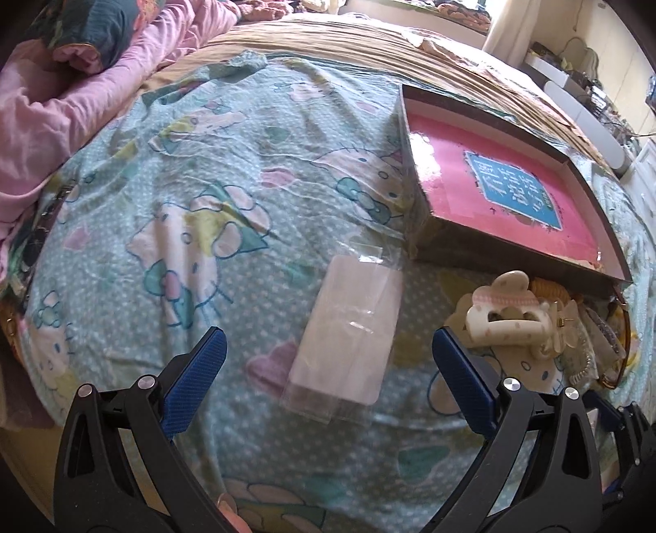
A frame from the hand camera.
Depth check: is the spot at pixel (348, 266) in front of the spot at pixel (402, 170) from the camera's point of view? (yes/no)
yes
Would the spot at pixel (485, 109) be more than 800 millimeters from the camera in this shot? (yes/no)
no
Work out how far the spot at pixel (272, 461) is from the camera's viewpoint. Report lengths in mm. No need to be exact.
About 94 millimeters from the camera.
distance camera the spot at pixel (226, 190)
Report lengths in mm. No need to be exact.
Around 170 millimeters.
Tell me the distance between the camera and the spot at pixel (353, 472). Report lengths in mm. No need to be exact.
The camera is 92 millimeters from the spot at pixel (353, 472).
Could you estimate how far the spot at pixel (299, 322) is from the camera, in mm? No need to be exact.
Its depth is about 127 millimeters.
